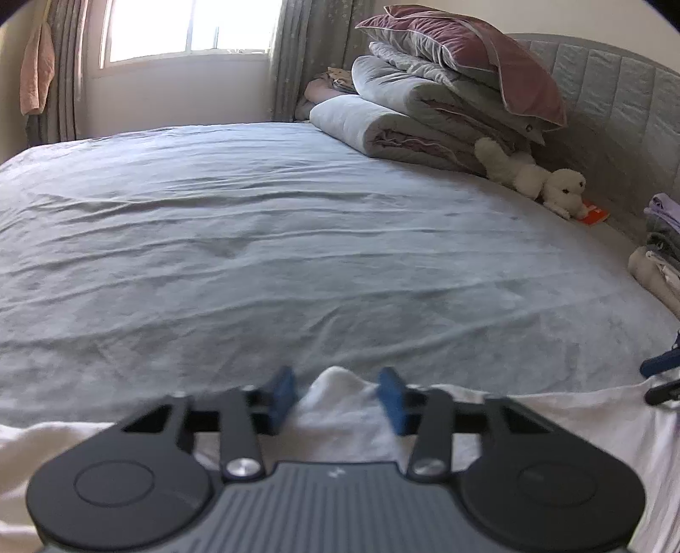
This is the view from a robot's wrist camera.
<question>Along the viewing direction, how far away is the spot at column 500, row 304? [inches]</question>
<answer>9.8</answer>
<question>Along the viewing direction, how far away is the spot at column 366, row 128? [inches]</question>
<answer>27.8</answer>
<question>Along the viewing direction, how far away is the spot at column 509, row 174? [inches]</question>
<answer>26.8</answer>
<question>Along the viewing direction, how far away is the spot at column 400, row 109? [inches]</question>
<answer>28.0</answer>
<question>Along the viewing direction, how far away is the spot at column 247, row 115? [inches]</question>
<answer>80.7</answer>
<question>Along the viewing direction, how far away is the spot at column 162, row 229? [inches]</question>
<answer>12.0</answer>
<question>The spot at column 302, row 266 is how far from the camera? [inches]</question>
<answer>10.4</answer>
